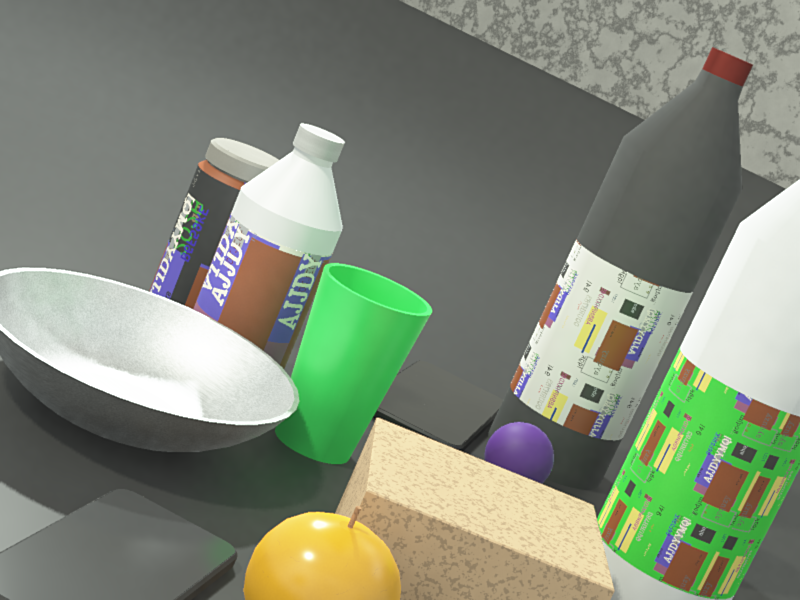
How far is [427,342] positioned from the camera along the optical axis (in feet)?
4.166

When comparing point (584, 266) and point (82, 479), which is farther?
point (584, 266)

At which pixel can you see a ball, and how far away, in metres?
(521, 451), 0.986 metres

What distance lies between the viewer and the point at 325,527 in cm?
67.2

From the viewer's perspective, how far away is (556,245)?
1.948 meters

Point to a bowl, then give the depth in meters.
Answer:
(137, 363), 0.923 meters

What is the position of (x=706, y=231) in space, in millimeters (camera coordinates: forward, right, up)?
(1026, 205, 46)

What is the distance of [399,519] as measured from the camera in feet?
2.376

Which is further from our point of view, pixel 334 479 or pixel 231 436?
pixel 334 479

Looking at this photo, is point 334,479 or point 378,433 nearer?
point 378,433

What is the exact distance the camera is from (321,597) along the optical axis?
0.652 m

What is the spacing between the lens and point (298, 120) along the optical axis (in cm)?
204.6

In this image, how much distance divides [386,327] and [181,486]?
0.159 m

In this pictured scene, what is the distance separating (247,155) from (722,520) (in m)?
0.413

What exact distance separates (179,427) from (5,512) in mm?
110

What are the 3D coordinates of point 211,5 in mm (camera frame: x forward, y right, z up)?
(2861, -351, 548)

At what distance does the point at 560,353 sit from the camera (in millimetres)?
1050

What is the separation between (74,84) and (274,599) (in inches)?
44.10

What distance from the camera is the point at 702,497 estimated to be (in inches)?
32.76
